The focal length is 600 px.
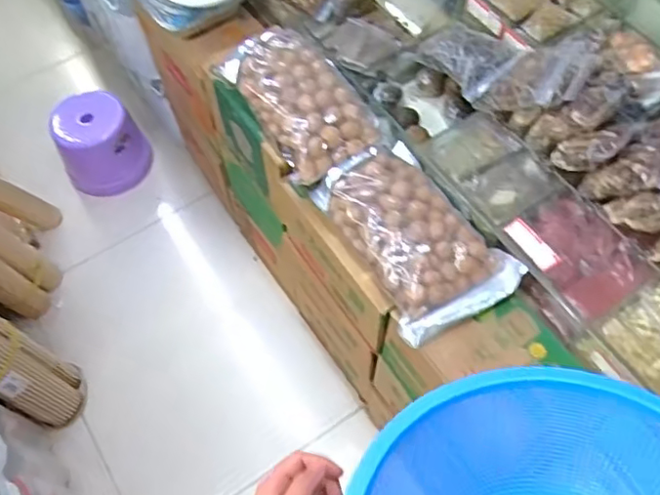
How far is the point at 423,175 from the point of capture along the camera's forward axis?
1.013 m

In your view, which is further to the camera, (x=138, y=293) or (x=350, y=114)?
(x=138, y=293)

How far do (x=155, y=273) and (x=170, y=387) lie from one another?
37.2 centimetres

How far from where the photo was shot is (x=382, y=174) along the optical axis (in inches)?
39.11

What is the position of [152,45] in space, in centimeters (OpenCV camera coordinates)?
(-40.4, -46.1, 136.1)

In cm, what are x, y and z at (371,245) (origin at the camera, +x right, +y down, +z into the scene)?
(6.6, -0.3, 94.6)

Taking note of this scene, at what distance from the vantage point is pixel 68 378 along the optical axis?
1432 mm

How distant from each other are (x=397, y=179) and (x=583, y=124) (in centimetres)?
29.1

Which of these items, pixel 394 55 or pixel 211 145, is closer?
pixel 394 55

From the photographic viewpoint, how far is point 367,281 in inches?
38.40

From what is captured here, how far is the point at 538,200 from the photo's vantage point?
0.966 meters

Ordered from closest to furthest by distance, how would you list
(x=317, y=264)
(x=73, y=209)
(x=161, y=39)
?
(x=317, y=264)
(x=161, y=39)
(x=73, y=209)

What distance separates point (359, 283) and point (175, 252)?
3.220ft

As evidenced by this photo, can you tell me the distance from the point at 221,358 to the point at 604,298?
1.309 m

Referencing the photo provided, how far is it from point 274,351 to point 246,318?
5.95 inches

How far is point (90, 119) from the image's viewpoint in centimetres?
156.4

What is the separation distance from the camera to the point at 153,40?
4.401 ft

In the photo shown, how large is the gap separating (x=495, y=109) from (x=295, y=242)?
45.0 cm

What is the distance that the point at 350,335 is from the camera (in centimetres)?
119.1

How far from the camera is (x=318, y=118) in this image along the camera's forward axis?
1.025m

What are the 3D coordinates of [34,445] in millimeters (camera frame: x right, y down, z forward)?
(-632, 424, 1269)

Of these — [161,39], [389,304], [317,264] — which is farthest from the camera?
[161,39]

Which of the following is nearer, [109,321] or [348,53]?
[348,53]
